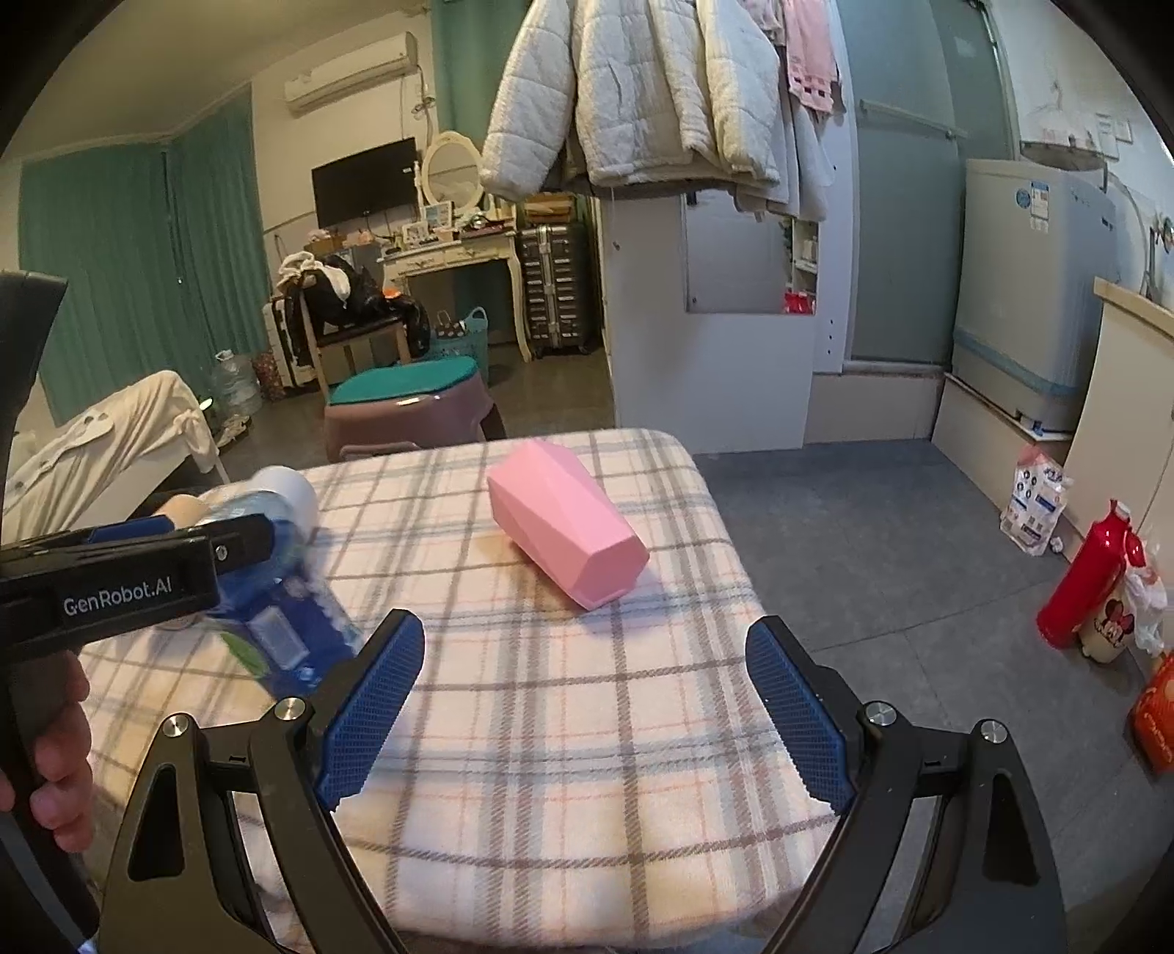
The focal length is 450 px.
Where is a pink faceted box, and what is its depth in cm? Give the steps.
Pixel: (552, 508)
Opposite edges: (509, 456), (622, 595)
Span in pixels = √((622 − 509)² + (595 − 456)²) = 179 px
Real span ≈ 10.8 cm
Distance from the camera = focal length × real span ÷ span in pixels = 450 × 10.8 ÷ 179 = 27.2 cm
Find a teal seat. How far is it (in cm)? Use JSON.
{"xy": [397, 382], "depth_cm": 80.3}
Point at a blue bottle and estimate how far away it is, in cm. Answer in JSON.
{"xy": [283, 621], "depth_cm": 16.5}
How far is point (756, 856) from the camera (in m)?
0.13
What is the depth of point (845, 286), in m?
1.10
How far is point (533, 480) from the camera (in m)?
0.26
